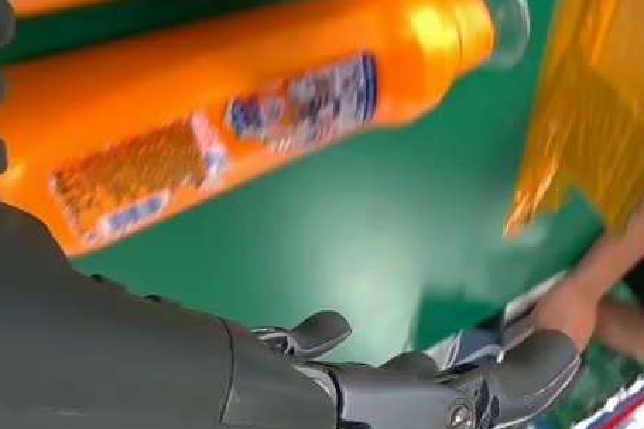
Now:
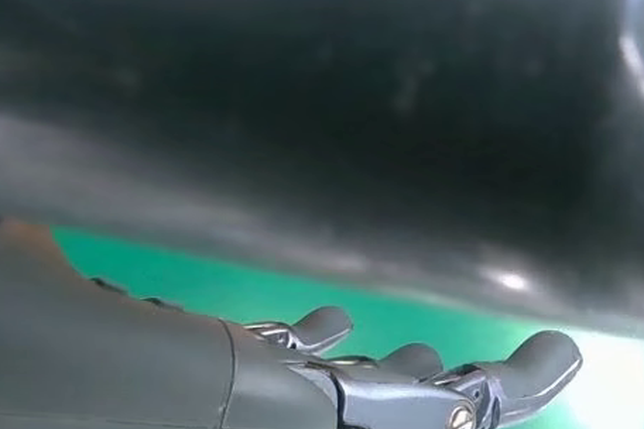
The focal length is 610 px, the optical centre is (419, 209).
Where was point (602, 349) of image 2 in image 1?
[370, 304]
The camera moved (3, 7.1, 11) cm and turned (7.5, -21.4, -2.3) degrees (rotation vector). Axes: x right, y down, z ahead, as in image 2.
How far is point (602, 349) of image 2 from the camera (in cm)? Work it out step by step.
Same point in image 1: (370, 304)
Lens distortion: small
Corrected for the turn = (370, 304) rotated by (-7.5, 21.4, 2.3) degrees = (600, 397)
Disparity in y = 397 - 349 = 48 px
Pixels from centre = 397 - 209 = 188 px
Depth = (focal length * move down - pixels from centre * move ahead) / disparity = (610 * 7.1 - 188 * 11) / 48 = (4331 - 2068) / 48 = 2263 / 48 = 47.1 cm
